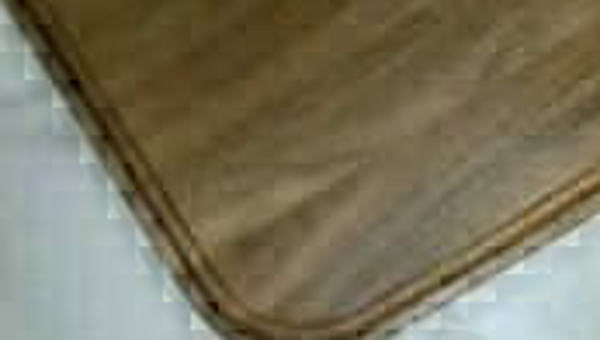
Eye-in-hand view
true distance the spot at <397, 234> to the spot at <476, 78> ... 7.0 cm
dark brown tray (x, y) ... <480, 39>
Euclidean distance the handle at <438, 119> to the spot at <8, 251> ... no handle in this image
